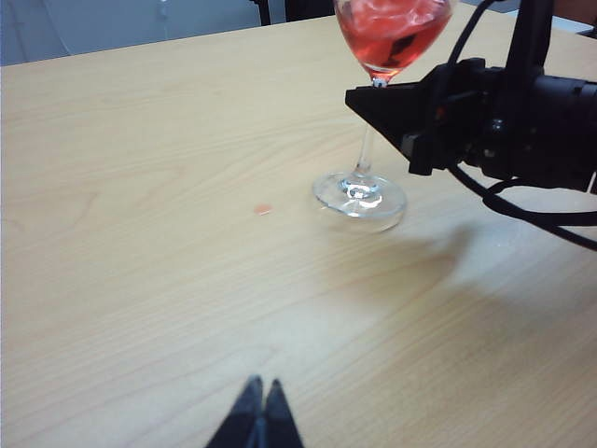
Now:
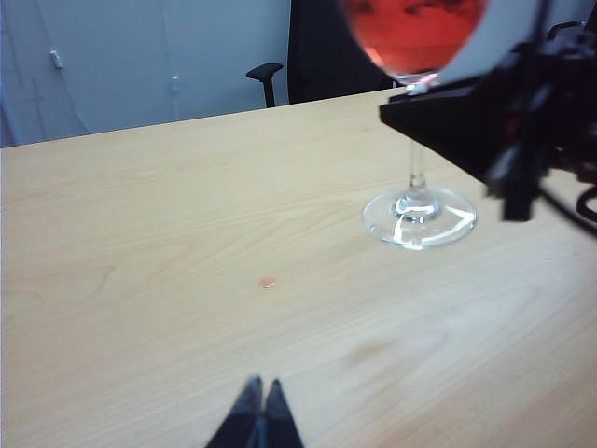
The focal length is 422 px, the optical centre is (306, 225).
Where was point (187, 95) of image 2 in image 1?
[176, 20]
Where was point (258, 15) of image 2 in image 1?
out of view
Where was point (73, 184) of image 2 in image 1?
[52, 107]
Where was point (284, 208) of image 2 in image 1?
[281, 132]
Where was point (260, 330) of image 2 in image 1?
[256, 258]
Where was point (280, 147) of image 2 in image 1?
[276, 68]
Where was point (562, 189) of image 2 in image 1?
hidden
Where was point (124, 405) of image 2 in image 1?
[113, 332]
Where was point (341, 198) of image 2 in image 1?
[343, 121]
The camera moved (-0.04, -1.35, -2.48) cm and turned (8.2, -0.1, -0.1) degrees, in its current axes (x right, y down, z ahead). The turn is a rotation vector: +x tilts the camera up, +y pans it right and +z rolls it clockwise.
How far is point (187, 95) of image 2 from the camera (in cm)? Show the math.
Same point in image 1: (176, 20)
Lens distortion: small
With the camera's turn undone = (176, 20) rotated by (-8.2, 0.1, 0.1) degrees = (184, 90)
Disparity in y = 90 - 95 = -5 px, too small to triangulate
Depth by eye: about 182.3 cm
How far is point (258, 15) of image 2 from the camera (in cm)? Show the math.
Same point in image 1: out of view, so can't triangulate
Depth by eye: about 182.2 cm
